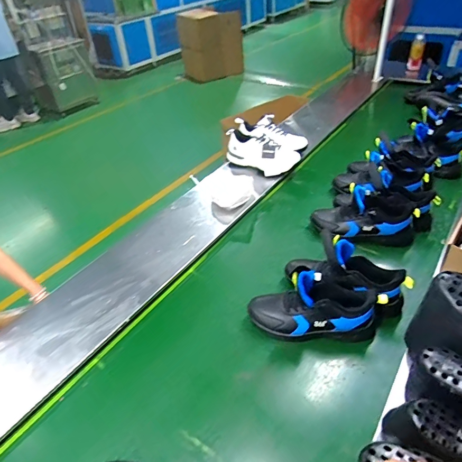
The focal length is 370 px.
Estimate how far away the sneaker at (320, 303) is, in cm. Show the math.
Edge pixels: (247, 306), (376, 310)
Physical size across the view ~ 29.3 cm
Size in the image = sqrt((376 - 247)**2 + (310 - 306)**2) = 129 px
Depth = focal length * physical size / size in the image = 370 * 29.3 / 129 = 84.0 cm
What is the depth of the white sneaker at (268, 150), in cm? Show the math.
Edge pixels: (226, 132), (300, 160)
Physical size across the view ~ 30.3 cm
Size in the image = sqrt((300 - 226)**2 + (160 - 132)**2) = 79 px
Depth = focal length * physical size / size in the image = 370 * 30.3 / 79 = 141.9 cm
